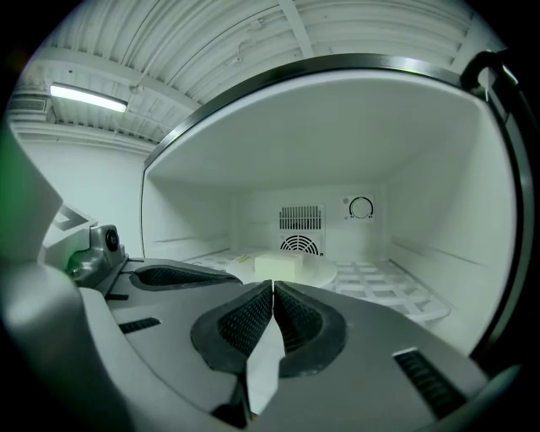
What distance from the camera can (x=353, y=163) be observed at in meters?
0.14

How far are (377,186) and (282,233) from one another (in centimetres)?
22.6

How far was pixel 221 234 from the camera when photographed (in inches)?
12.07

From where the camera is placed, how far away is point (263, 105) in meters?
0.07

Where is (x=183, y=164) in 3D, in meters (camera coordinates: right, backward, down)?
(-0.116, -0.143, -0.070)

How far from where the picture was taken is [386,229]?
0.653ft

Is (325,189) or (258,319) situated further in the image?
(325,189)

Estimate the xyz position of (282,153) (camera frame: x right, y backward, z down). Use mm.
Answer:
(13, -134, -73)

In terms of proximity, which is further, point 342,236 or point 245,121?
point 342,236

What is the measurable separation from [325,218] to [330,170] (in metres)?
0.11

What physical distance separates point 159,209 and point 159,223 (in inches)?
0.89

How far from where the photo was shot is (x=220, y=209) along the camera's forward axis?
30.2 centimetres

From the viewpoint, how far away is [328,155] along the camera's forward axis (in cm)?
13.5

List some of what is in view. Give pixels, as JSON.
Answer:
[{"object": "plate", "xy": [325, 270]}, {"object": "white shelf", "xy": [384, 286]}, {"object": "pale block", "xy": [278, 267]}]

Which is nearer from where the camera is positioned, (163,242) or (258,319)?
(258,319)

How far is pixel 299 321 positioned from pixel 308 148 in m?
0.15

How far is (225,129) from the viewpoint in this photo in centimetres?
9.1

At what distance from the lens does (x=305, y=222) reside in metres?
0.27
